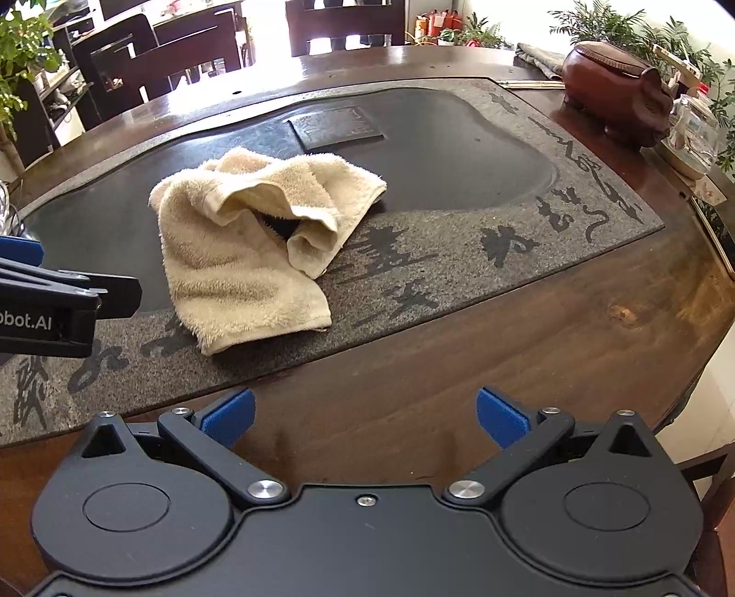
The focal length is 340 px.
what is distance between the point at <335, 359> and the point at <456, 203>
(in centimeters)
around 17.3 cm

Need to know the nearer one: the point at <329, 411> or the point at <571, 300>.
the point at <329, 411>

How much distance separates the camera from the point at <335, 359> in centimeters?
around 20.1 cm

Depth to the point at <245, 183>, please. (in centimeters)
around 17.0 cm

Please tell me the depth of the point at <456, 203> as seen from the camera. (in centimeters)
around 28.1 cm

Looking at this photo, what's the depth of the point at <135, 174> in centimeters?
around 32.9 cm

